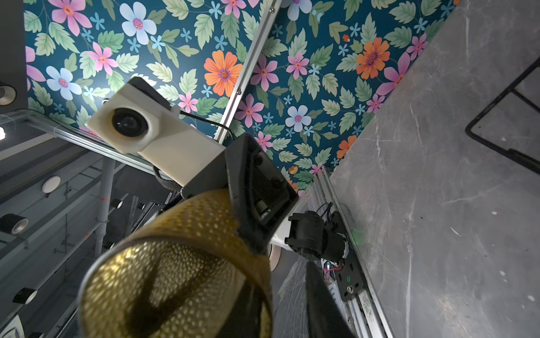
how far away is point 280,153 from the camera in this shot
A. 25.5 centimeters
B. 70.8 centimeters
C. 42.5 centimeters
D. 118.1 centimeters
B.
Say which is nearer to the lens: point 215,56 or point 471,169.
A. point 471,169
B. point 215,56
A.
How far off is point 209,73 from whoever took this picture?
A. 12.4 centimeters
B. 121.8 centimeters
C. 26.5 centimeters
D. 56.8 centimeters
D.
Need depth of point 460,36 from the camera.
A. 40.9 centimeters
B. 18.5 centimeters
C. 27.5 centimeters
A.
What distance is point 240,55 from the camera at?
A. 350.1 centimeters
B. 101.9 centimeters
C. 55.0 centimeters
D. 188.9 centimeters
C.
